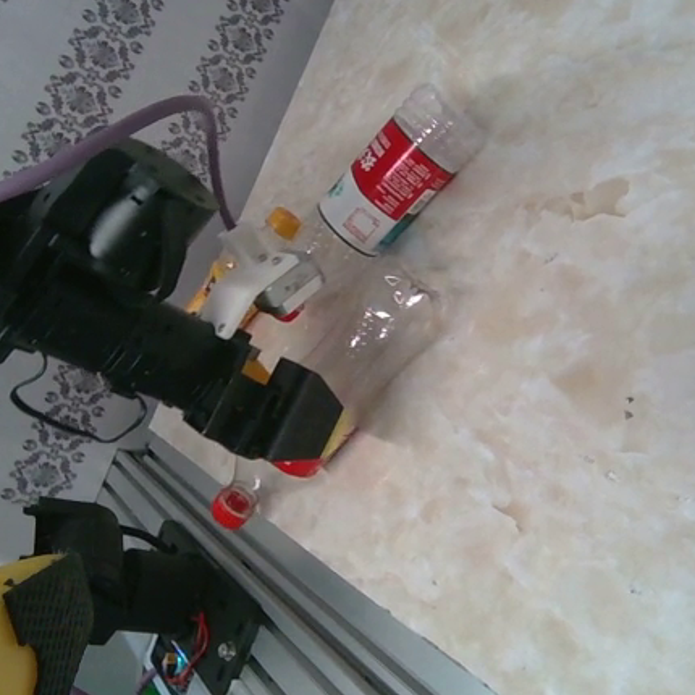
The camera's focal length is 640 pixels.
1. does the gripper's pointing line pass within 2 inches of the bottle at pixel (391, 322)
Nope
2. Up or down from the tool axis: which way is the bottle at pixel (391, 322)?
Down
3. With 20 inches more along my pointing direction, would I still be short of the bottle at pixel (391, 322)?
Nope
